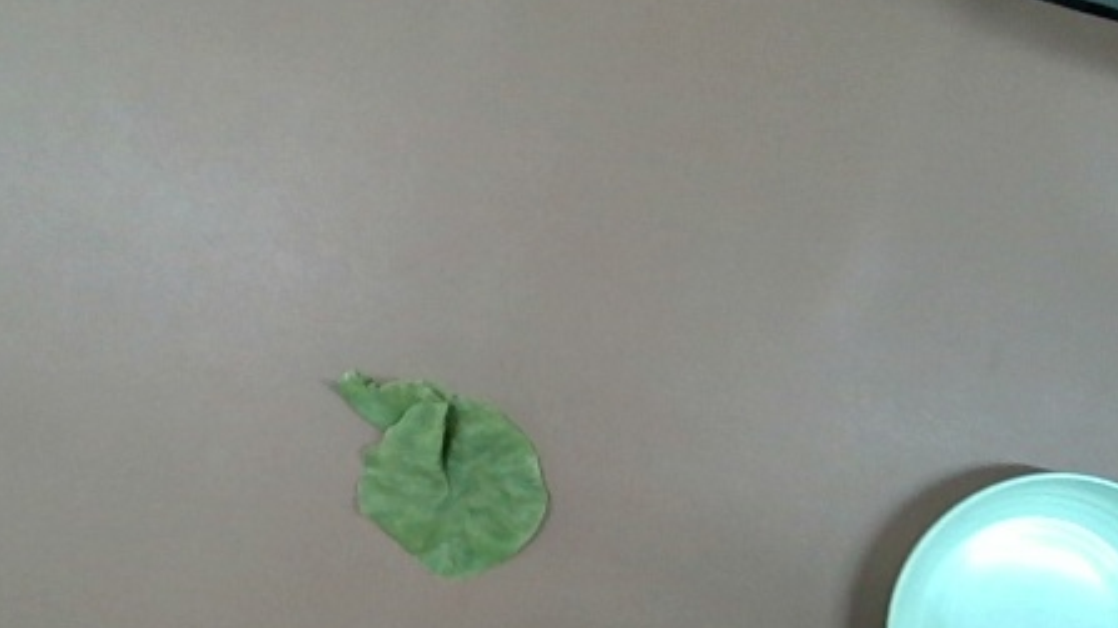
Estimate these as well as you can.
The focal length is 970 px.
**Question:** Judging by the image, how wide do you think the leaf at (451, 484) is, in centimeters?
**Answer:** 9.7 centimeters

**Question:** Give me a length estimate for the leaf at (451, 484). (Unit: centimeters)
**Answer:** 15.0 centimeters

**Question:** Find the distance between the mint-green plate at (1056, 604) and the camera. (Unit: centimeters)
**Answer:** 57.7 centimeters

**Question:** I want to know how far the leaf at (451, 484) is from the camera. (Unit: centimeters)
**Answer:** 59.5 centimeters

